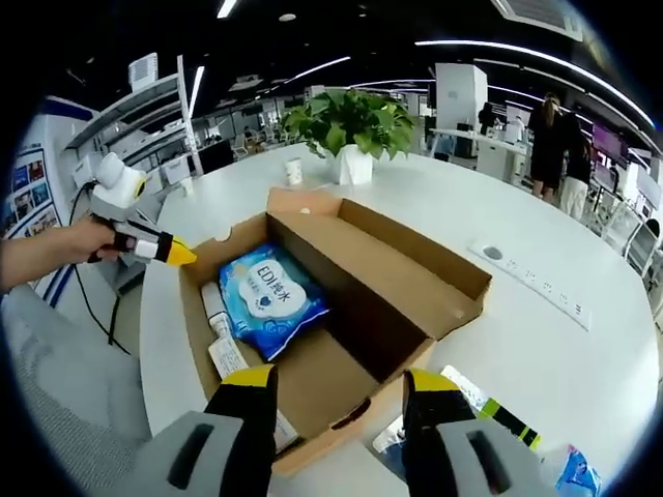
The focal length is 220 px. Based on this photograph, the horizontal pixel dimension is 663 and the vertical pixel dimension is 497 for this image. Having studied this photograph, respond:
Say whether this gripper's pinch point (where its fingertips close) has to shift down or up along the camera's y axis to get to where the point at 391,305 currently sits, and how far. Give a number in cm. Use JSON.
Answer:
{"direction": "up", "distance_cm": 2.5}

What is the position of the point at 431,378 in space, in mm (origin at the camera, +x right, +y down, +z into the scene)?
(44, 54, 89)

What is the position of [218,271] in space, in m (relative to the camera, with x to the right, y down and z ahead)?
(-0.186, 0.008, 0.300)

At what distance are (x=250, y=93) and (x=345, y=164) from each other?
20.671ft

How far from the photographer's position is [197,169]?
1.575 meters

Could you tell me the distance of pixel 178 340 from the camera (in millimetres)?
246

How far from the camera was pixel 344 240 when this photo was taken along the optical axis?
0.962 ft

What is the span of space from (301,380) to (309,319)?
0.067 meters

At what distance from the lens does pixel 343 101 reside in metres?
0.438

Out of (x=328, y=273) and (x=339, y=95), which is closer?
(x=328, y=273)

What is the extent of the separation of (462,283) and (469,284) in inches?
0.41

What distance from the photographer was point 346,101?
1.440ft

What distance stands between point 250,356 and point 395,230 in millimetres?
271

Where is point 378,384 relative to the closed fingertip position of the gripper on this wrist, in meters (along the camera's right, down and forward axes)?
(0.028, 0.063, 0.067)

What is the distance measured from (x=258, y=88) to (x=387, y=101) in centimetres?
631.8

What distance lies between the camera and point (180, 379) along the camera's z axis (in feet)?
0.651

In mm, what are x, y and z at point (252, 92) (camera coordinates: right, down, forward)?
(-2408, -4807, 4251)

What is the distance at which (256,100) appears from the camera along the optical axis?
446.5cm

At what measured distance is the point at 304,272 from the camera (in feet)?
0.936

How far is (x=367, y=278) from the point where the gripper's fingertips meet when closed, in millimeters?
84

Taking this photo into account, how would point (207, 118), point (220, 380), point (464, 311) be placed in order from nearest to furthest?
point (220, 380)
point (464, 311)
point (207, 118)

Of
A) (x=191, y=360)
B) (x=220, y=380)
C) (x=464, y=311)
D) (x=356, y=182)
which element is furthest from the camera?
(x=356, y=182)

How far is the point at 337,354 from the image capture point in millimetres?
227

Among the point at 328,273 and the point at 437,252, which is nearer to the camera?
the point at 328,273

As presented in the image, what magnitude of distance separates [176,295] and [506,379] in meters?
0.514

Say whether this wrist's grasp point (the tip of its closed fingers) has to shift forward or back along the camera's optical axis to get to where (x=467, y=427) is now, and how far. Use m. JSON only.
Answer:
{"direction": "back", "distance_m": 0.078}

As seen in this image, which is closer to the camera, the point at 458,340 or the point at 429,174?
the point at 458,340
